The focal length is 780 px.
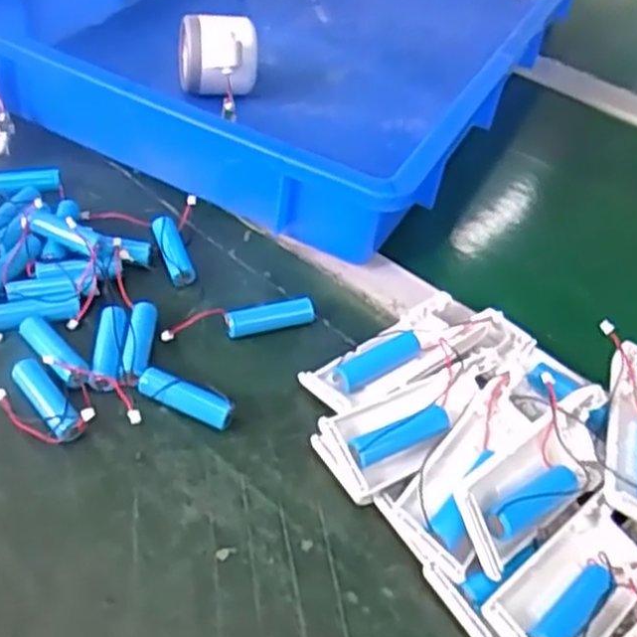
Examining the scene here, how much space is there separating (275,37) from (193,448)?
17.10 inches

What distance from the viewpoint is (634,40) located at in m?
1.062

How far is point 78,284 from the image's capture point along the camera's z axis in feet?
1.395

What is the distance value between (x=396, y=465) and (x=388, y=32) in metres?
0.461

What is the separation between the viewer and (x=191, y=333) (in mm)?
431

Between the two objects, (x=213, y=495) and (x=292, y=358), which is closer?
(x=213, y=495)

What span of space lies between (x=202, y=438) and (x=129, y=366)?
0.055 m

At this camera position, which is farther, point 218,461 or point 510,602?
point 218,461

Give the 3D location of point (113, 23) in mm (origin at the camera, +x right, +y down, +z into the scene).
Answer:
(-178, -257, 649)

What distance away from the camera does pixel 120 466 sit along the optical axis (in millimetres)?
370

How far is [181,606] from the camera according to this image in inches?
13.04

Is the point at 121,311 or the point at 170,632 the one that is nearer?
the point at 170,632

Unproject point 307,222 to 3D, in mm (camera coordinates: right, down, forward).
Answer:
(-7, -60, 478)

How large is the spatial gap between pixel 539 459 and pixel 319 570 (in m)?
0.111

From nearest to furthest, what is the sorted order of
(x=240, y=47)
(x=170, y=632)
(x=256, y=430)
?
(x=170, y=632) → (x=256, y=430) → (x=240, y=47)

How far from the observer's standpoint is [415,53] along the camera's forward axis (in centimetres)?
66.1

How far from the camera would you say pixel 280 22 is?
0.722m

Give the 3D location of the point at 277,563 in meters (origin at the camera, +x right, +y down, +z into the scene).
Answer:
(-0.019, 0.106, 0.351)

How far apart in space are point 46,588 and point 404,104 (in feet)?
1.416

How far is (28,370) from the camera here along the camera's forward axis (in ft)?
1.262

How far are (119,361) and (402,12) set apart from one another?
491 millimetres

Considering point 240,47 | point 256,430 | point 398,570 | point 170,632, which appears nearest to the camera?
point 170,632

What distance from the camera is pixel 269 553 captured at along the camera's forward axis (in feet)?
1.159
